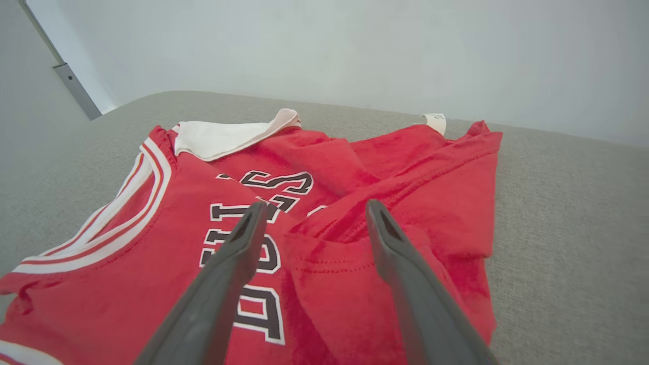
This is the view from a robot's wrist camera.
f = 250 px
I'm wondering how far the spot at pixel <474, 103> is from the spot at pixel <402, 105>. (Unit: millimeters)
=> 124 millimeters
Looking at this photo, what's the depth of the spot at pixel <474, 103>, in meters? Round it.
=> 0.42 meters
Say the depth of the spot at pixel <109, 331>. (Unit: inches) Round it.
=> 6 inches
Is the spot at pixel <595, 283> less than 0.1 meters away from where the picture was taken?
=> no
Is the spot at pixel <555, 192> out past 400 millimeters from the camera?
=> no
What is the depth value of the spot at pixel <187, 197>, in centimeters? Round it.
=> 22 centimeters
